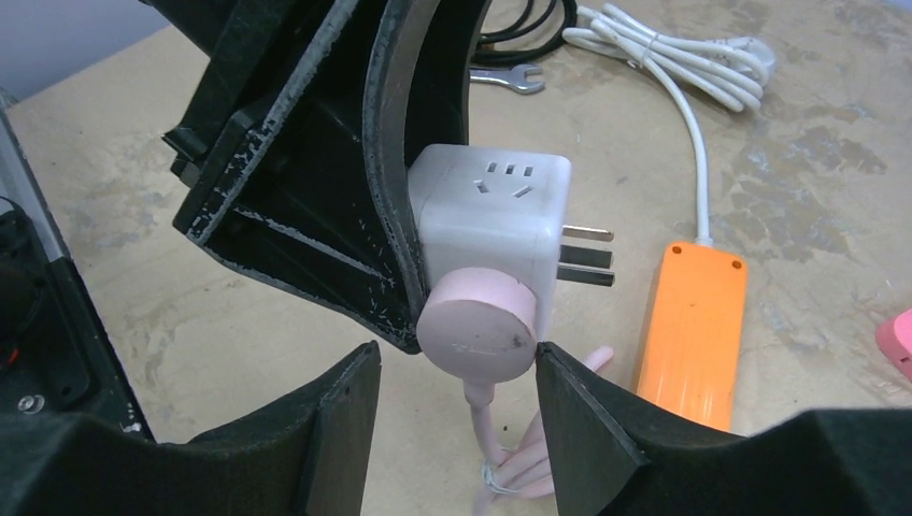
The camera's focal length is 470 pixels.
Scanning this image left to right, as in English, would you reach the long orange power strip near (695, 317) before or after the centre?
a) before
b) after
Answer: b
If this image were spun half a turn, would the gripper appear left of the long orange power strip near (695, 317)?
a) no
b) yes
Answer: a
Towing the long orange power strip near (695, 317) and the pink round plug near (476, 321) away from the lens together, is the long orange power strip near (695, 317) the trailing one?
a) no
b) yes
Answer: a
